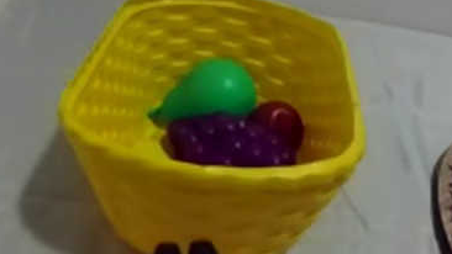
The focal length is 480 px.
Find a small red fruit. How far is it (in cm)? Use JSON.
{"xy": [279, 120], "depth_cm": 37.7}
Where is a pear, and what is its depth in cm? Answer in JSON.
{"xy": [209, 89], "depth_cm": 38.9}
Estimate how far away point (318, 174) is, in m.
0.240
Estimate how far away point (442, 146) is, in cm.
41.8
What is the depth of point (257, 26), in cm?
41.0
